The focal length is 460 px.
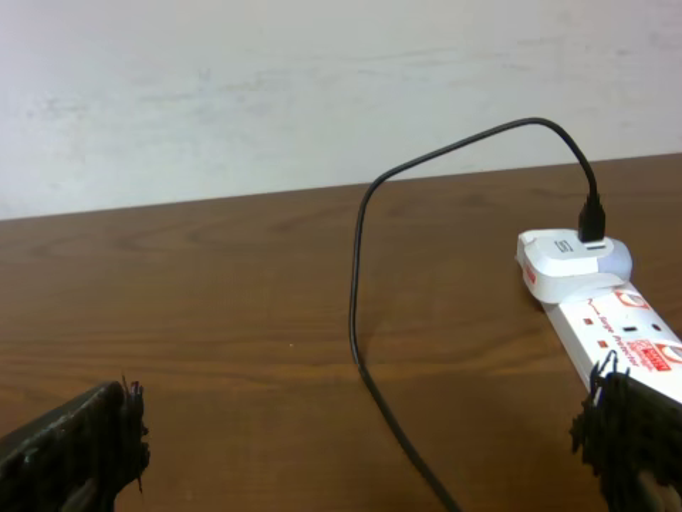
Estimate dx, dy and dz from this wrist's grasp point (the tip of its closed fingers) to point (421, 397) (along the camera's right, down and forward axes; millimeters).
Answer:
(52, 61, 214)

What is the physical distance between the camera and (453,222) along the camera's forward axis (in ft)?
1.634

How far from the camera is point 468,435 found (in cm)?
27.9

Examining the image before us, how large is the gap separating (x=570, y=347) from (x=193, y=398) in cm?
27.0

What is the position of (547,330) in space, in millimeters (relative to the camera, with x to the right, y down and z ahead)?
(156, 56, 343)

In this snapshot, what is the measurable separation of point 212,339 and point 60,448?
1.064ft

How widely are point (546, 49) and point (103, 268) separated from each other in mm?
569

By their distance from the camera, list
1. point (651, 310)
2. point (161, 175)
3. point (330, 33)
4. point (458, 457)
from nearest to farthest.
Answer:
point (458, 457) → point (651, 310) → point (330, 33) → point (161, 175)

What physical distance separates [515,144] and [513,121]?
3.2cm

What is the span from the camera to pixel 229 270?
480mm

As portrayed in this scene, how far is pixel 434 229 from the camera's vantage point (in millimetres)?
492

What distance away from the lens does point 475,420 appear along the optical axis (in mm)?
287

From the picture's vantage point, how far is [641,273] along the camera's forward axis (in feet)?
1.262

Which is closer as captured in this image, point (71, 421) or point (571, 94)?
point (71, 421)

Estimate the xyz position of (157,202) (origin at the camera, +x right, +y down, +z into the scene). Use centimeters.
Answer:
(-25.7, -7.5, 65.2)

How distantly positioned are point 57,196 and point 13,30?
212 mm

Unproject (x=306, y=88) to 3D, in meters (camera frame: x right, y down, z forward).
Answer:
(-0.042, -0.204, 0.563)

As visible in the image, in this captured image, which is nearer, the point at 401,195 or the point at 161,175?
the point at 401,195

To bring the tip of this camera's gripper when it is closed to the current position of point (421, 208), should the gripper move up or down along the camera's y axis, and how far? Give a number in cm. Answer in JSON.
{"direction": "up", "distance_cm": 9.0}

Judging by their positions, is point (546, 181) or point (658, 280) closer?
point (658, 280)

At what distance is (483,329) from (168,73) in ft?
1.542

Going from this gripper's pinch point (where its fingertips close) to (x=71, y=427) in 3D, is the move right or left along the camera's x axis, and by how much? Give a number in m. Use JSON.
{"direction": "left", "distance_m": 0.048}

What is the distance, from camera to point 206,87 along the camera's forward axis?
56.7cm

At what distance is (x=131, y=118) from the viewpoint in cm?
59.1

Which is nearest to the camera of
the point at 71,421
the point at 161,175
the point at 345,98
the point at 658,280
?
the point at 71,421

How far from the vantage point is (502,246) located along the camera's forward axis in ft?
1.465

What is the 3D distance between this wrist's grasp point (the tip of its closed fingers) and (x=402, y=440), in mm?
206
